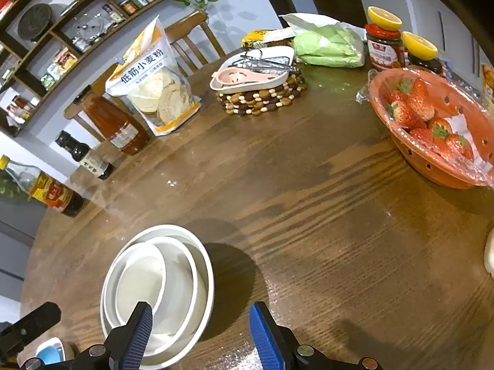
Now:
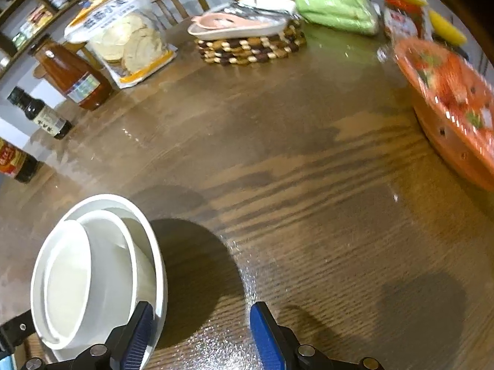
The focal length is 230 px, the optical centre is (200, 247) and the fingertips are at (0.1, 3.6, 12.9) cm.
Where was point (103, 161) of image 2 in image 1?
[148, 201]
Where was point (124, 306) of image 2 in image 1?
[181, 312]
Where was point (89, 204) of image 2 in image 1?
[152, 232]
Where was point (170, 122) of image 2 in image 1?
[203, 168]
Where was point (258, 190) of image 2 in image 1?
[274, 218]
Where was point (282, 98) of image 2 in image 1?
[290, 142]
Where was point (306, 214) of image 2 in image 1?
[309, 232]
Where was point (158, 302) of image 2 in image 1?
[208, 306]
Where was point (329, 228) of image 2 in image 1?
[326, 240]
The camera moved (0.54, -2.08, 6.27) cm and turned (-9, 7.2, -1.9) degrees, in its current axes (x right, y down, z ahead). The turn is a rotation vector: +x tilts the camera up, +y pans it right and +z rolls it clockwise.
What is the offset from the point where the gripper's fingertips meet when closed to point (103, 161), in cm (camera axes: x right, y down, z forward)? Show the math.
Same point in image 1: (148, 201)
Lens distortion: too large to triangulate
Depth ≈ 26.2 cm
Right of the camera ≈ -12.4 cm
Down from the camera ≈ -11.0 cm
Offset = (right, down, depth) − fingertips = (-12.4, -11.0, 26.2) − (0.1, 3.6, 12.9) = (-12.5, -14.6, 13.3) cm
If I closed now, would that point be between the fingertips? no
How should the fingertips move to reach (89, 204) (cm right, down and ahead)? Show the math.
Same point in image 1: (152, 232)
Lens distortion: too large to triangulate
Depth ≈ 15.7 cm
Right of the camera ≈ -8.4 cm
Down from the camera ≈ -3.2 cm
Offset = (right, down, depth) − fingertips = (-8.4, -3.2, 15.7) − (0.1, 3.6, 12.9) = (-8.5, -6.8, 2.8) cm
If I closed now, would that point be between the fingertips? no
